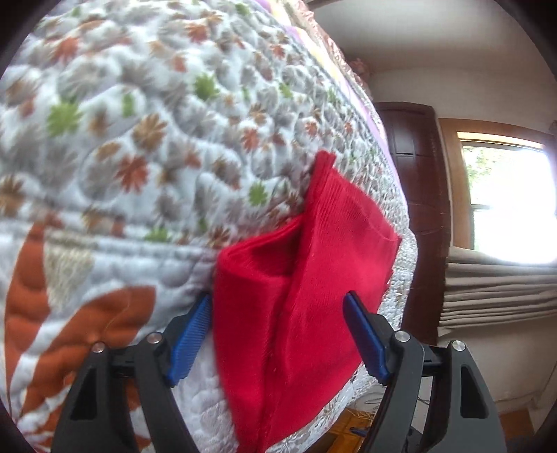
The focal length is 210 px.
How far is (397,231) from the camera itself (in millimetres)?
419

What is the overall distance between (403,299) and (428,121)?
4.334 feet

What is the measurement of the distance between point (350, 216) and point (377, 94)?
181.0 cm

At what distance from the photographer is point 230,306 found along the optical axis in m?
0.104

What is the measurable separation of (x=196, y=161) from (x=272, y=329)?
10.1 centimetres

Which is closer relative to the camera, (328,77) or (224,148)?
(224,148)

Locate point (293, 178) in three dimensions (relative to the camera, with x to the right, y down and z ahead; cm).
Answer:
(0.9, -3.7, 13.2)

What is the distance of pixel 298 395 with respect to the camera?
0.179 metres

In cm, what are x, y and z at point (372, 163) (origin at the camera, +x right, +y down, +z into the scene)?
(11.0, -8.7, 22.3)

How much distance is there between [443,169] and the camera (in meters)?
1.118

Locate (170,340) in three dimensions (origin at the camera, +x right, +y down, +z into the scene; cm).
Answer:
(-4.3, 4.1, 7.1)

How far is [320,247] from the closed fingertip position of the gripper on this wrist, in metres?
0.050

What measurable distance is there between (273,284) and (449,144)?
1780mm

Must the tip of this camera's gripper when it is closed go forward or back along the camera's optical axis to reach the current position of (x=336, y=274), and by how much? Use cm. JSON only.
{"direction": "forward", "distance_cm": 5.9}

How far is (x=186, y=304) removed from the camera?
0.093 metres

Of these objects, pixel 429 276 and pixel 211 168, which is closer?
pixel 211 168

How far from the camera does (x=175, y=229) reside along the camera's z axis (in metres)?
0.078

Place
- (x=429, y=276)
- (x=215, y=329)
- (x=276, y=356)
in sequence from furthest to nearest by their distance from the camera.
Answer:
(x=429, y=276) > (x=276, y=356) > (x=215, y=329)

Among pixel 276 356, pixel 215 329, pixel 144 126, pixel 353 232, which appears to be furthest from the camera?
pixel 353 232

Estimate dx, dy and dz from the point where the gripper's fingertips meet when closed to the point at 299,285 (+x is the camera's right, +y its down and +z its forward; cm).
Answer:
(1.5, -0.2, 1.1)

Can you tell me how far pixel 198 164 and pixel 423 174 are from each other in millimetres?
1536

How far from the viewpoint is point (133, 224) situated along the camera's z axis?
0.207ft

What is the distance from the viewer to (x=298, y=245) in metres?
0.147

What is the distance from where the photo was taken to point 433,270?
1114 millimetres

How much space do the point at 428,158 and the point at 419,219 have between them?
46.1cm

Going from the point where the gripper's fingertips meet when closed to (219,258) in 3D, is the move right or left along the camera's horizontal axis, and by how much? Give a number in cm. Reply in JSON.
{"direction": "left", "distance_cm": 2.8}
